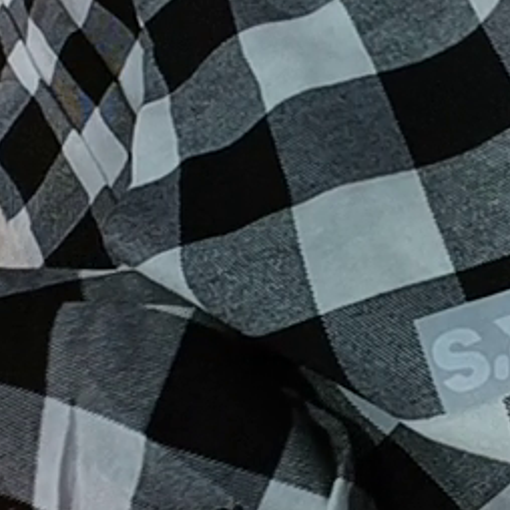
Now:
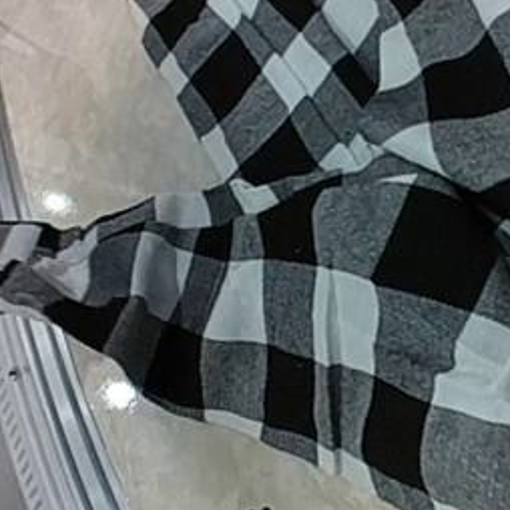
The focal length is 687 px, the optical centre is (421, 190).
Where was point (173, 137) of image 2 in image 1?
out of view
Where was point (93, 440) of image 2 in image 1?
out of view
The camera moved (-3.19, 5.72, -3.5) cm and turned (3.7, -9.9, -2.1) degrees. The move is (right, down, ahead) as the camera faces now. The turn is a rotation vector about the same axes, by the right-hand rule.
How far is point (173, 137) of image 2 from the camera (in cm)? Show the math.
Same point in image 1: out of view, so can't triangulate
Estimated depth ≈ 39.5 cm
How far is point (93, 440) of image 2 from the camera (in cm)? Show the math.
Same point in image 1: out of view, so can't triangulate
Estimated depth ≈ 38.6 cm
